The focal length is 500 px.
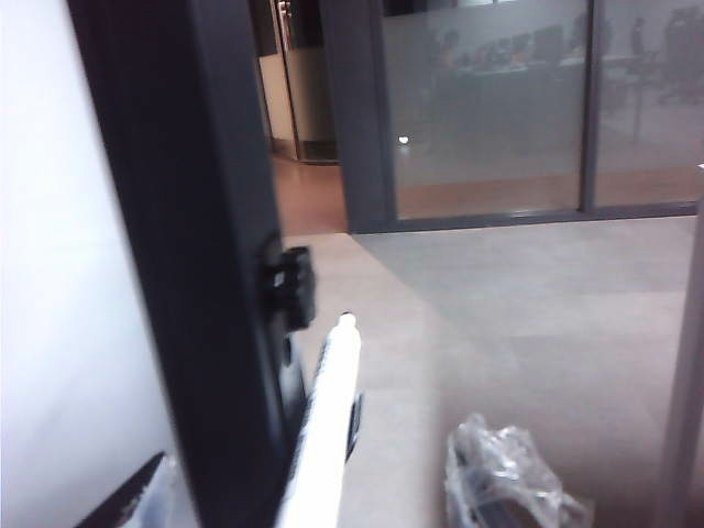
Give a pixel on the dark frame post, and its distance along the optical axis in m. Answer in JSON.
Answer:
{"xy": [204, 276], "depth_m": 0.122}

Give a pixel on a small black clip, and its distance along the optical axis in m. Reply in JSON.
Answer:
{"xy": [287, 285], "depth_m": 0.131}

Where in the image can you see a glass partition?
[484,100]

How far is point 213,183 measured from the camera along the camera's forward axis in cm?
11.4

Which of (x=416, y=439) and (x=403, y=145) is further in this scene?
(x=403, y=145)

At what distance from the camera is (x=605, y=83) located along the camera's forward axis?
262.3cm

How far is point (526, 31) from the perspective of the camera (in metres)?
2.569

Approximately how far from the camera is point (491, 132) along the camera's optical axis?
277.1 cm

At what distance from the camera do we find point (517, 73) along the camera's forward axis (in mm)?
2647

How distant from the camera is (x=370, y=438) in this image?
1454 millimetres

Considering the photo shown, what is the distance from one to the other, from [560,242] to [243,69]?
2.747m

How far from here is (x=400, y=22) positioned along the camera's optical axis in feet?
8.574

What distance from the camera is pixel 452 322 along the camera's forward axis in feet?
6.524

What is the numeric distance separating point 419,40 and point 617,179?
133.4 cm

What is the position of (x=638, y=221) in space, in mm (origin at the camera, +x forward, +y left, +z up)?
(2817, -1570, 229)

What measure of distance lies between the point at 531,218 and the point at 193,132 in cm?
300.8

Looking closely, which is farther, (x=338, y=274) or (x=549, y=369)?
(x=338, y=274)

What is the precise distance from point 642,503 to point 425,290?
1.231 m

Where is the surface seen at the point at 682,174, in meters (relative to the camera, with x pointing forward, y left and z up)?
(2.742, -1.770, 0.481)

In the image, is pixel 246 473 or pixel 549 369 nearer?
pixel 246 473
